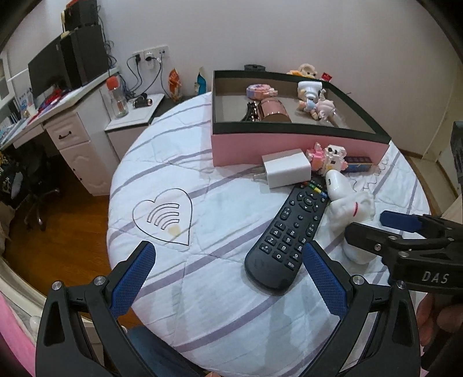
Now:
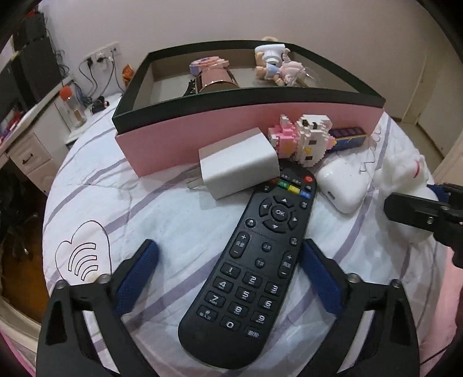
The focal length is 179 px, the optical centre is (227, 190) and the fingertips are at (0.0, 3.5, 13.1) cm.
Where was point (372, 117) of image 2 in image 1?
[379, 151]
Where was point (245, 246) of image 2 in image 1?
[289, 214]
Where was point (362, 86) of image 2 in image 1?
[376, 127]
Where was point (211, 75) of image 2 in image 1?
[270, 106]
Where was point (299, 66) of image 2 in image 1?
[331, 104]
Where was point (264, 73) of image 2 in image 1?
[304, 106]
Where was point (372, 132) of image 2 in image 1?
[379, 162]
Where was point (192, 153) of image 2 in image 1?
[256, 157]
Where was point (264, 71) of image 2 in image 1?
[305, 105]
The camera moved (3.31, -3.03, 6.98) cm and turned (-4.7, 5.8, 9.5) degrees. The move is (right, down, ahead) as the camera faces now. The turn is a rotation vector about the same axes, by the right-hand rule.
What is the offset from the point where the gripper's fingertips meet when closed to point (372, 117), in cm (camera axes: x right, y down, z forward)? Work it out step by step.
Same point in image 1: (379, 151)
Lens distortion: too large to triangulate
Depth by eye: about 14.6 cm
Right of the camera: about 17.3 cm
Down from the camera: about -8.6 cm
From the fingertips = (right, down, depth) - fingertips = (17.3, -8.6, 14.6) - (0.0, 3.5, 13.1) = (17.3, -12.1, 1.5) cm
Between the fingers? no
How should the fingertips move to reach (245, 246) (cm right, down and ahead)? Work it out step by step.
Same point in image 1: (289, 214)
Lens distortion: small
Corrected for the turn = (289, 214) rotated by (4.7, -5.8, -9.5) degrees = (271, 190)
Shift in y = 190 - 246 = -56 px
Pixels from centre = 190 - 190 = 0 px
Depth = (focal length * move down - pixels from centre * move ahead) / shift = (179 * (-3.03) - 0 * 6.98) / (-56) = (-542.37 - 0) / (-56) = -542.37 / (-56) = 9.7 cm
Right of the camera = (x - centre x) * depth / focal length = (245 - 227) * 9.7 / 179 = 1.0 cm
Down from the camera = (y - centre y) * depth / focal length = (246 - 190) * 9.7 / 179 = 3.0 cm
From the fingertips = (right, down, depth) - fingertips = (1.0, 3.0, 9.7) - (0.0, 3.5, 13.1) = (1.0, -0.5, -3.4) cm
Between the fingers? maybe
